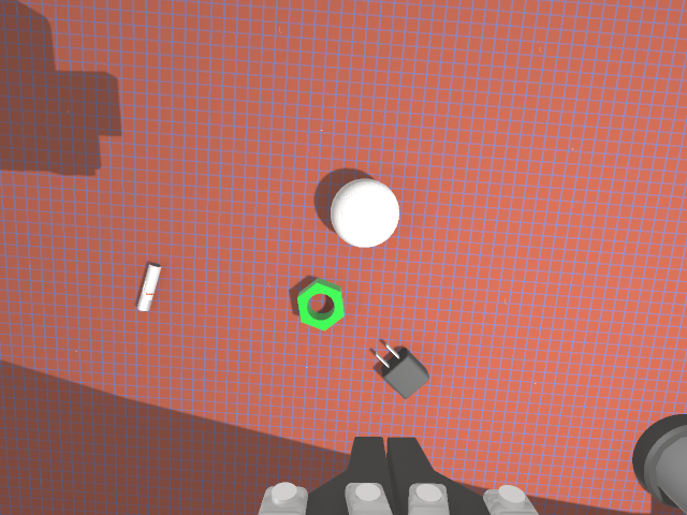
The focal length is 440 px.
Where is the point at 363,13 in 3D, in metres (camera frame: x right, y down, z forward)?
(0.016, -0.202, 0.367)

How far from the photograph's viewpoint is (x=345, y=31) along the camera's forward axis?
370 mm

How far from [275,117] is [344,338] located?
20.8 cm

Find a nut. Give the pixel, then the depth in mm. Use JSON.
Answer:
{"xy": [315, 315], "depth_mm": 400}

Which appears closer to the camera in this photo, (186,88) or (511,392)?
(186,88)

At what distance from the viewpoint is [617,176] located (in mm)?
389

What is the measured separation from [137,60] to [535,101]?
339 mm

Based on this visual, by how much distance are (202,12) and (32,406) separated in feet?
1.306

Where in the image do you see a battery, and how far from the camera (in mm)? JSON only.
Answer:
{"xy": [149, 287], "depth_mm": 398}

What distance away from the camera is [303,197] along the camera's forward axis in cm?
39.4

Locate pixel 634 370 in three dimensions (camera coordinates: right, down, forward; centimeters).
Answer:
(27.6, 10.7, 42.0)

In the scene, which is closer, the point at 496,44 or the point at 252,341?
the point at 496,44

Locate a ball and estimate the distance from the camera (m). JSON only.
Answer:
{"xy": [364, 212], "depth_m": 0.339}

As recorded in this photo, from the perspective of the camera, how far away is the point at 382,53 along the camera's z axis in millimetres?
373

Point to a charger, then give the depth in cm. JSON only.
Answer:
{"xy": [404, 372], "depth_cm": 39.5}

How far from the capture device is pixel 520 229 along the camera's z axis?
0.398 m

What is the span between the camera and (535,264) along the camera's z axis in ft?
1.323

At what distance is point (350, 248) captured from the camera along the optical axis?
1.318 ft

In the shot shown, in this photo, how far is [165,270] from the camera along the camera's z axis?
0.406m

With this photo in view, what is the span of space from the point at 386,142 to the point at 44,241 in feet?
1.052
